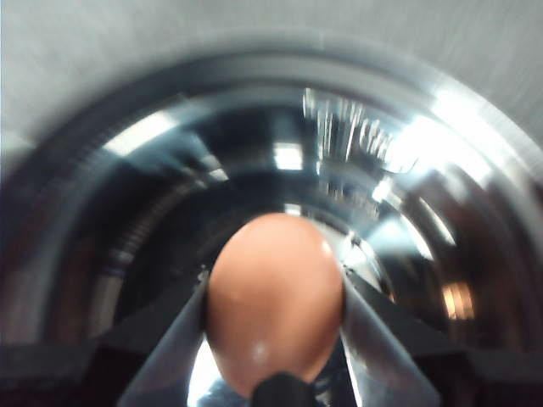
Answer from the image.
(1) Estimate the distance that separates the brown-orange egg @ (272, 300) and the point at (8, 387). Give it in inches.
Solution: 2.5 in
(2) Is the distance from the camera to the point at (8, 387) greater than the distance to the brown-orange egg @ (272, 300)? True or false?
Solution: false
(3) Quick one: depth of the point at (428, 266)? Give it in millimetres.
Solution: 203 mm
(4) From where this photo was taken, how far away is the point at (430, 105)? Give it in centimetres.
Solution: 15.6 cm
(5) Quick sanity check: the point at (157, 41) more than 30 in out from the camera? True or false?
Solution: false
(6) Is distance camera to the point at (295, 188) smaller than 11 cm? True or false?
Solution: false
